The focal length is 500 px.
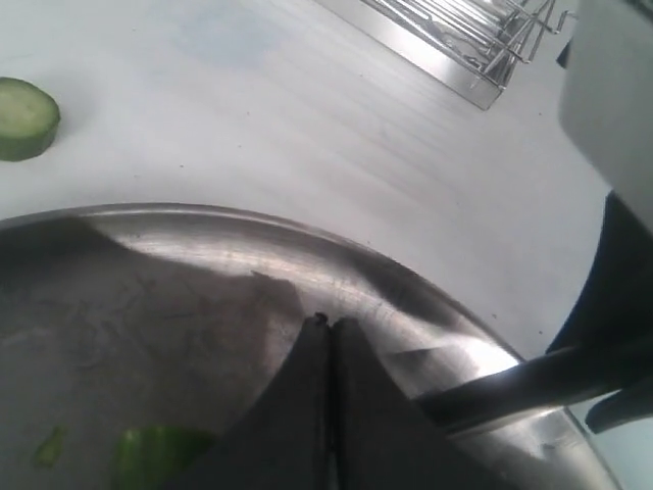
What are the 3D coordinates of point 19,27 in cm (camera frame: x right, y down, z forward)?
(-11.9, -7.6, 19.8)

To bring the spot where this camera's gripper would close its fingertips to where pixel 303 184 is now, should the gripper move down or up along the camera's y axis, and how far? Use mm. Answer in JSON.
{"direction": "up", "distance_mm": 47}

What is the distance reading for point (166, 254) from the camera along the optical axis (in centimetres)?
15.7

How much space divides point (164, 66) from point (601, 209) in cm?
22.8

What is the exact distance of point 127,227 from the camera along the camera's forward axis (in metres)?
0.153

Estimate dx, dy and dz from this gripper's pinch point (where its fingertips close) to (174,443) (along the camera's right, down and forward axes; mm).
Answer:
(-40, 24, 8)

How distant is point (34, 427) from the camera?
0.120 metres

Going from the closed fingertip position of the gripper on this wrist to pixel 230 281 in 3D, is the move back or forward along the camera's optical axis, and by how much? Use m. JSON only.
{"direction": "forward", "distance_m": 0.041}

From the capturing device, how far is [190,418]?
0.134m

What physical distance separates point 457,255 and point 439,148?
0.064 metres

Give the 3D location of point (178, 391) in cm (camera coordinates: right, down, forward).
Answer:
(-4.0, 4.6, 13.6)

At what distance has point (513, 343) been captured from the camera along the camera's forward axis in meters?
0.192

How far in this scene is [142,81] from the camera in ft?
0.666

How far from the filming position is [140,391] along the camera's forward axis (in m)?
0.133

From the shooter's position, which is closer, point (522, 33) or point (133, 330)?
point (133, 330)

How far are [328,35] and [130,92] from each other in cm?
11.9

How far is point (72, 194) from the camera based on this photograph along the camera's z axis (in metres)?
0.162

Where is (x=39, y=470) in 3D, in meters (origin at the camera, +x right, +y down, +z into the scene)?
(-0.065, 0.057, 0.116)

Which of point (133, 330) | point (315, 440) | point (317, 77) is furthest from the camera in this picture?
point (317, 77)

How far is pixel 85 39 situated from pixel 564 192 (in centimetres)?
23.8

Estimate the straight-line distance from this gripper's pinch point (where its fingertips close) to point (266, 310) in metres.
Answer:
0.044

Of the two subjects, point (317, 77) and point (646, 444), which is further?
point (317, 77)

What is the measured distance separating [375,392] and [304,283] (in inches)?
3.44

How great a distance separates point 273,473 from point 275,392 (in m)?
0.022

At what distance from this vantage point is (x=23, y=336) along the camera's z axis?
0.130 meters

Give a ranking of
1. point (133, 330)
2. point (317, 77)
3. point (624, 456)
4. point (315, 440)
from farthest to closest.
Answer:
point (317, 77), point (624, 456), point (133, 330), point (315, 440)

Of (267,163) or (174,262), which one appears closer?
(174,262)
